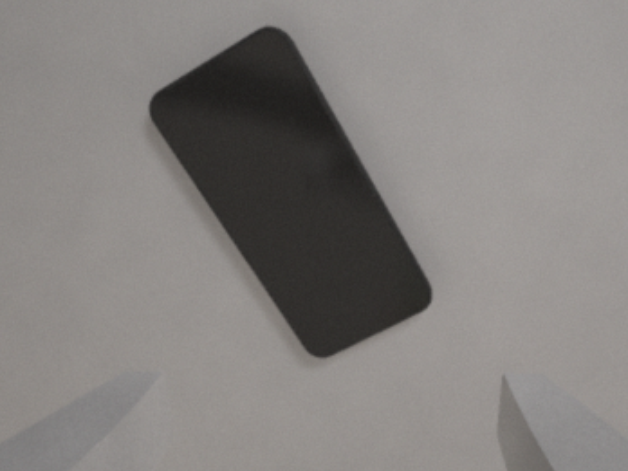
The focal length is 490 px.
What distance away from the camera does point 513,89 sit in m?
0.20

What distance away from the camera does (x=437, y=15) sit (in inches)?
7.60

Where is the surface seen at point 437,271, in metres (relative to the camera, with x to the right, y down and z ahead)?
(0.060, 0.017, 0.227)

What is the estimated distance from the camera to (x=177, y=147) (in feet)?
0.72

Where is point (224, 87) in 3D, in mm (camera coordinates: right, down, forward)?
(-36, -62, 208)

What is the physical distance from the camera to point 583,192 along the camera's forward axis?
0.20 meters

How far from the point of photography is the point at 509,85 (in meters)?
0.20

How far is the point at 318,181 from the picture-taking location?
214 millimetres

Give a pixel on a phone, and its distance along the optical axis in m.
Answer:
(291, 192), 0.217 m

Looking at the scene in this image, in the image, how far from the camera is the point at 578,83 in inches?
7.54

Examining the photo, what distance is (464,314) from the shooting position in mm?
231
